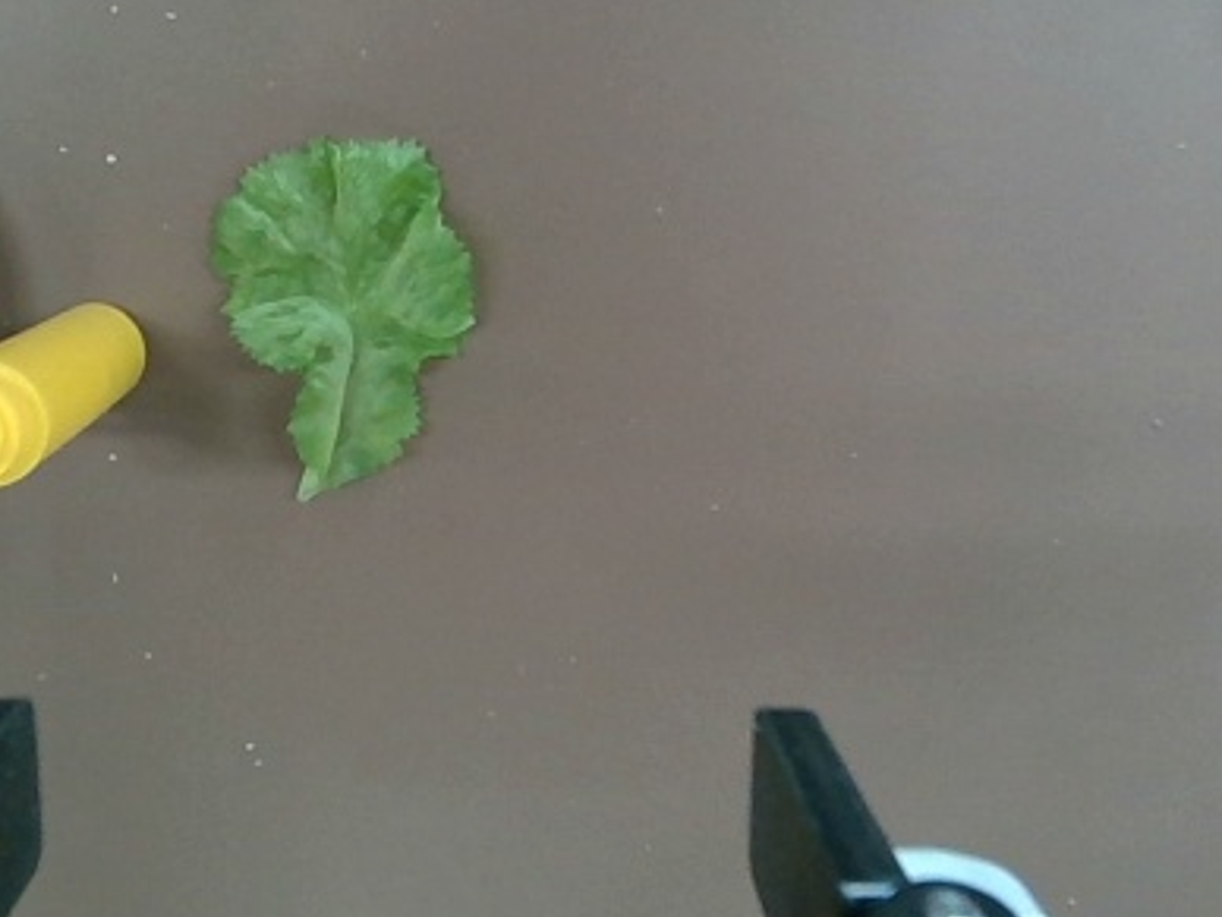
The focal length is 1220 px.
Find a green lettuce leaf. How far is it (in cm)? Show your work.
Pixel: (341, 263)
Opposite edges: (294, 151), (408, 435)
Apparent span = sqrt((408 - 294)**2 + (435 - 151)**2) = 306 px
Real span ~ 14.1 cm
Depth = focal length * real span / apparent span = 1220 * 14.1 / 306 = 56.2 cm
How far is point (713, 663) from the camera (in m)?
0.59
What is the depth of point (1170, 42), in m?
0.55
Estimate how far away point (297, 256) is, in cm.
55.8
